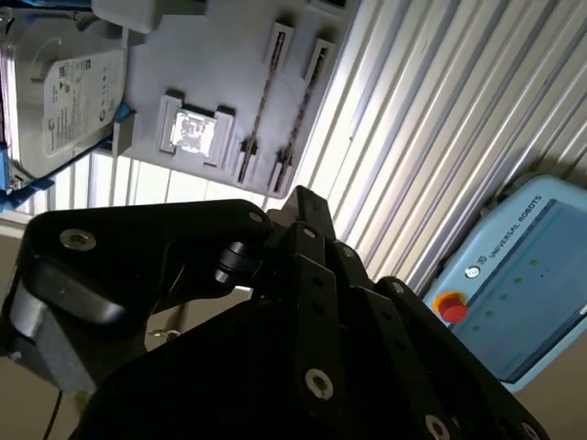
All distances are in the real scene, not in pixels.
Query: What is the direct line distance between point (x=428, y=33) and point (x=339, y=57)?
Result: 7.9 cm.
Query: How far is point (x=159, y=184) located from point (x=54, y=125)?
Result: 15.0 cm.
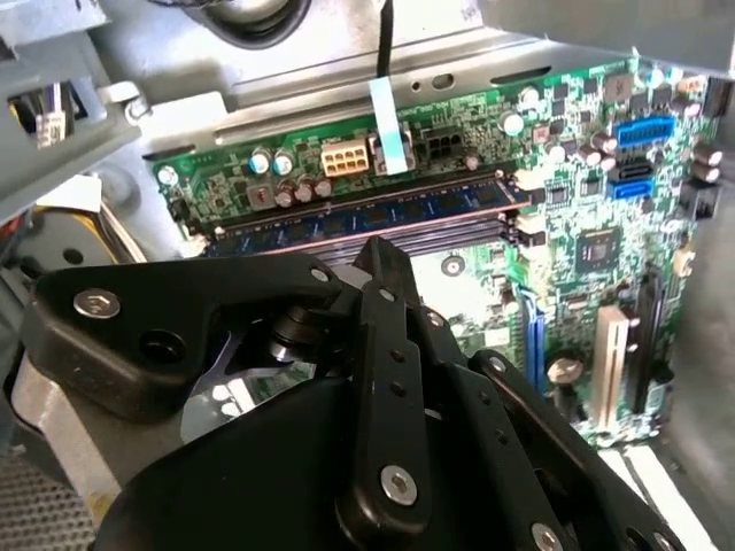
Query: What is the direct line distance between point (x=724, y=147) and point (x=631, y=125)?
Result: 4.3 cm.
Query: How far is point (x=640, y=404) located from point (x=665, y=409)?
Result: 2.7 cm.
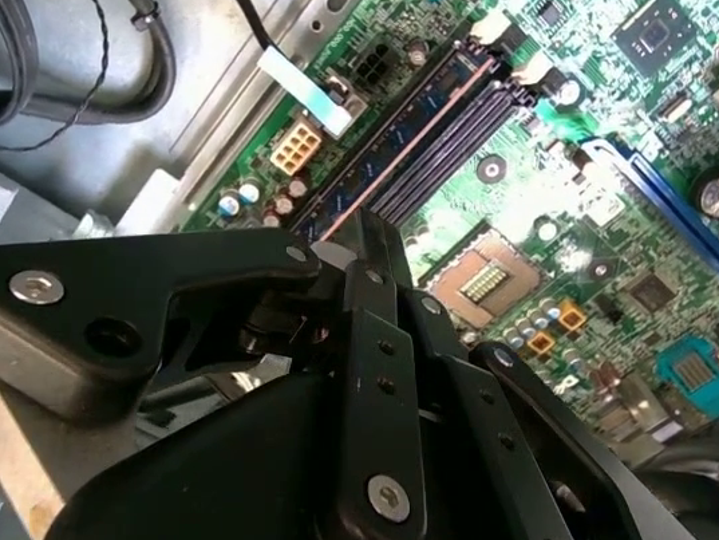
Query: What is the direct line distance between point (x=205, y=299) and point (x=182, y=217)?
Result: 14.2 cm.
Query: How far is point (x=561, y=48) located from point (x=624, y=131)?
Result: 4.4 cm.
